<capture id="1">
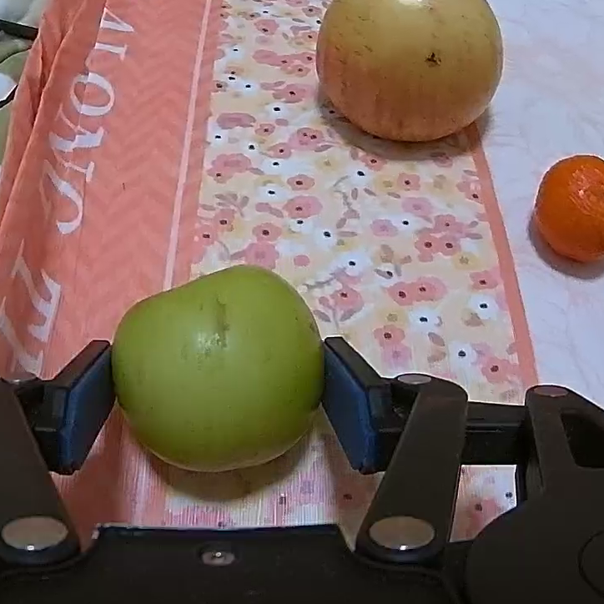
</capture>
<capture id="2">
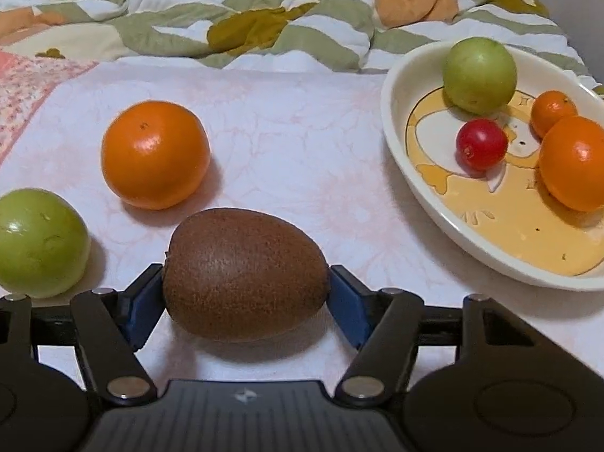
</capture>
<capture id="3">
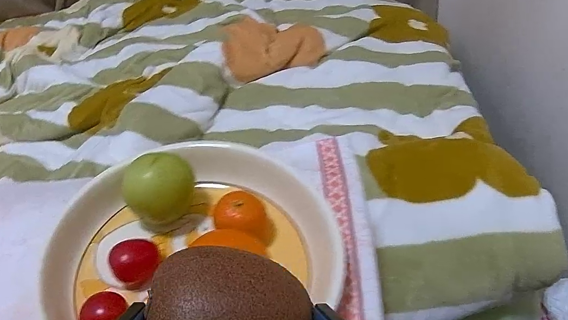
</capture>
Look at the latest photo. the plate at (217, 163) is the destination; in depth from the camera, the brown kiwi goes farther
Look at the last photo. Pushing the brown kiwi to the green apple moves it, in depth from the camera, farther
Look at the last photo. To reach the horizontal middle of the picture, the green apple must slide right.
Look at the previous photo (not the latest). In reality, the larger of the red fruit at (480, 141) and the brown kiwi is the brown kiwi.
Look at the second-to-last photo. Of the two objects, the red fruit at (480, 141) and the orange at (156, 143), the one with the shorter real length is the red fruit.
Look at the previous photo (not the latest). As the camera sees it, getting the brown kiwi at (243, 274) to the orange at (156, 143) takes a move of 4.1 cm left, 4.5 cm up and 7.1 cm forward.
